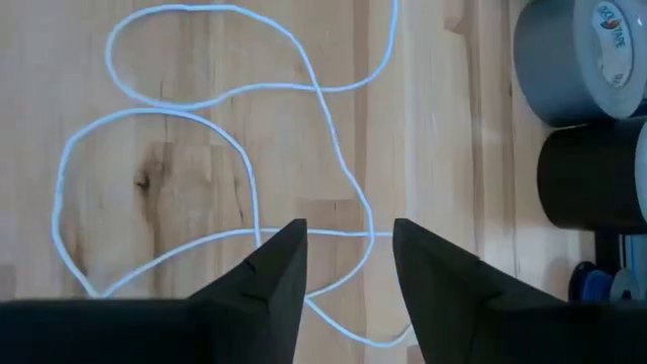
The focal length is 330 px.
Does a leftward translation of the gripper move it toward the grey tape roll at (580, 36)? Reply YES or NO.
NO
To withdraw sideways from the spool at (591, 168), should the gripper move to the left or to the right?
Left
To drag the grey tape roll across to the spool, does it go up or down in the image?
Down
